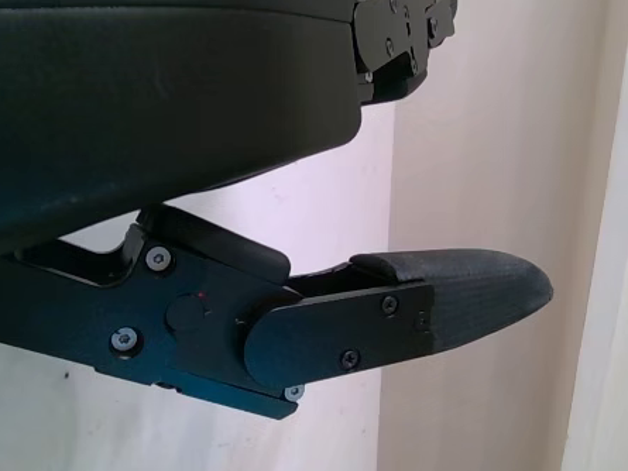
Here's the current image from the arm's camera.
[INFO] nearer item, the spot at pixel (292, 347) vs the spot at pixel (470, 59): spot at pixel (292, 347)
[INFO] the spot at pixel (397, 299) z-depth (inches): 4.0
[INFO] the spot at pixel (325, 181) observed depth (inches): 15.4
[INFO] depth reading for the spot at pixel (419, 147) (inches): 22.7
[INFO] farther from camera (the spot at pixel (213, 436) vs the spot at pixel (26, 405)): spot at pixel (213, 436)
